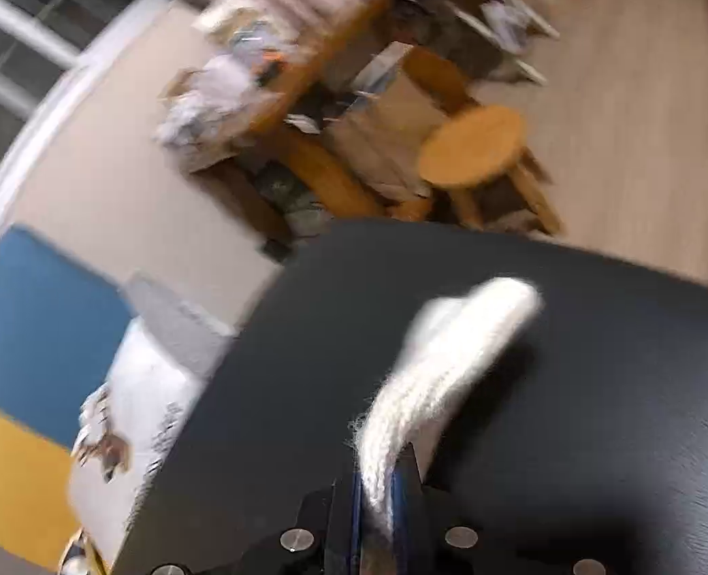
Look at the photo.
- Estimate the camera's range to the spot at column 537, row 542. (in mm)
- Approximately 131 mm.
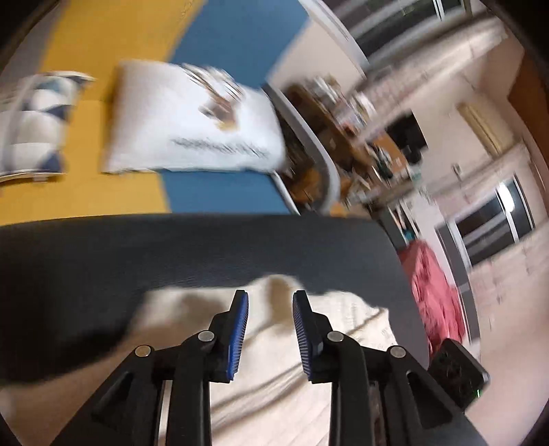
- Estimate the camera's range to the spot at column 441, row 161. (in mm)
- Approximately 1939 mm.
